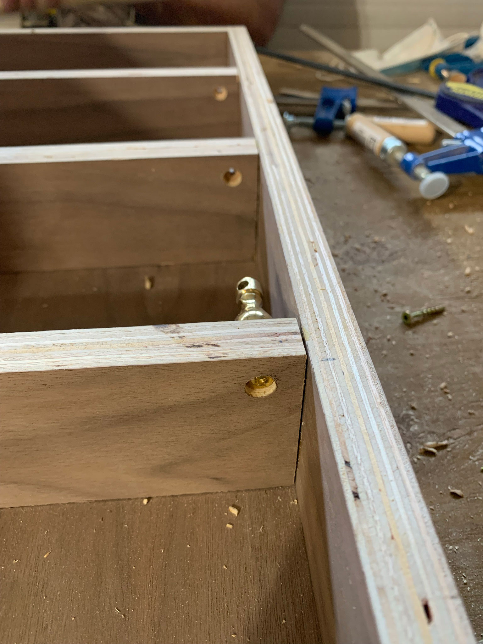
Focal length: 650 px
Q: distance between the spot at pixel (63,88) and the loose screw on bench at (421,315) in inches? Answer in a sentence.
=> The direct distance between the spot at pixel (63,88) and the loose screw on bench at (421,315) works out to 9.9 inches.
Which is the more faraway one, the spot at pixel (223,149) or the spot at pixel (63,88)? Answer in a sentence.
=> Of the spot at pixel (223,149) and the spot at pixel (63,88), the one farther from the camera is the spot at pixel (63,88).
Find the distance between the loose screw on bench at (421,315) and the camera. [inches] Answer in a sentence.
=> From the viewpoint of this photo, the loose screw on bench at (421,315) is 13.7 inches away.
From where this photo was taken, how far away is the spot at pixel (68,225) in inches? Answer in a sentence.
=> From the lens, the spot at pixel (68,225) is about 13.4 inches away.
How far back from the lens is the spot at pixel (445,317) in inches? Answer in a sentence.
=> The z-distance from the camera to the spot at pixel (445,317) is 13.8 inches.
